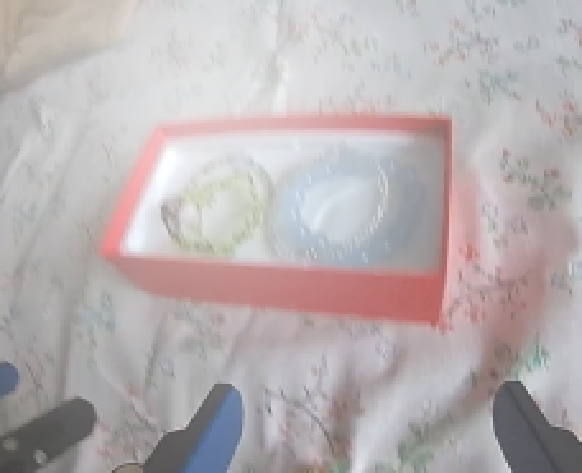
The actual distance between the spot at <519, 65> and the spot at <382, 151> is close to 15.0cm.
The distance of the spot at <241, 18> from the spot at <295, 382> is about 31.5cm.
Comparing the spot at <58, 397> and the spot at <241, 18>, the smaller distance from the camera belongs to the spot at <58, 397>.
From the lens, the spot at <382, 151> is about 21.7cm away.
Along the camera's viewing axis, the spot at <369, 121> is 21.6cm out.
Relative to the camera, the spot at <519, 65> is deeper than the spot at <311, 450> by 7.3cm.
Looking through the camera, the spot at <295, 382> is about 20.6cm away.
